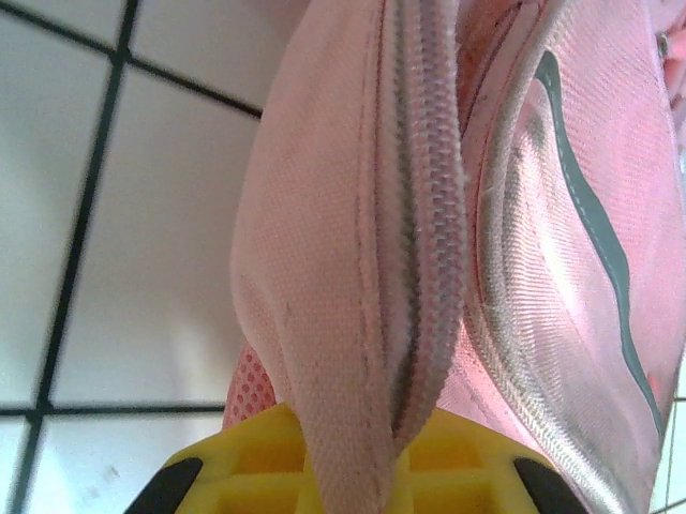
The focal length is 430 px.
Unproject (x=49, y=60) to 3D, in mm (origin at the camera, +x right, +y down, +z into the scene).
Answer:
(-77, -53, 111)

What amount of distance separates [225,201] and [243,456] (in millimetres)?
93

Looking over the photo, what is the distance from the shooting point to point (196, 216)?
135 mm

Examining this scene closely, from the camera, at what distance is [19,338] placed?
10.9 centimetres

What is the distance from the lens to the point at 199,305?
13.6cm

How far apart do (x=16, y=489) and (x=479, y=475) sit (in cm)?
12.0

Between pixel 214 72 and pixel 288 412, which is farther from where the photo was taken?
pixel 214 72

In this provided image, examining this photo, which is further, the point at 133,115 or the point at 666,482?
the point at 666,482

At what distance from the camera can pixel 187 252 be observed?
0.438ft

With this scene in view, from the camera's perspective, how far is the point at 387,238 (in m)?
0.062

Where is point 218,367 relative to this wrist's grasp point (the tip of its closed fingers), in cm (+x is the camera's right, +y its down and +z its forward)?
(-4.2, 0.2, 4.7)

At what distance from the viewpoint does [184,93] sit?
0.132m

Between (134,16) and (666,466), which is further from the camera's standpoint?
(666,466)

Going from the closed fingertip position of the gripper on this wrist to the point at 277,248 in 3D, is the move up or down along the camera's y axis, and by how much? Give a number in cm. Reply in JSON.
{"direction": "up", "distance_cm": 3.6}

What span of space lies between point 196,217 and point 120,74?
0.046 meters

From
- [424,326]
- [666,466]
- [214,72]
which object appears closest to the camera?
[424,326]

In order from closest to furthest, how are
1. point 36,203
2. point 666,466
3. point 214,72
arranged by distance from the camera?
point 36,203, point 214,72, point 666,466

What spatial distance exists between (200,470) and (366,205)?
45 millimetres

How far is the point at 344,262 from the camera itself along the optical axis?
0.063 meters

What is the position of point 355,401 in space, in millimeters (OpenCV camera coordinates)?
(2, 20, 60)

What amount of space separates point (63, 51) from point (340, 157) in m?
0.097

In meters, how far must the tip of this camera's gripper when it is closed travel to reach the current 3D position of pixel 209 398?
0.065

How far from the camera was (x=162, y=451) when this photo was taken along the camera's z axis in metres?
0.131

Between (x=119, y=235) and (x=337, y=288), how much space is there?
87mm

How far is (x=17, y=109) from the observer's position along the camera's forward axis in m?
0.108

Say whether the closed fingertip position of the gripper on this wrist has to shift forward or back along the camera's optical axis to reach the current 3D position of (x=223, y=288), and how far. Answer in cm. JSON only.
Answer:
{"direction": "forward", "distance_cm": 4.7}

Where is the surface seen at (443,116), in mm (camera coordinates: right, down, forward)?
(15, -21, 62)
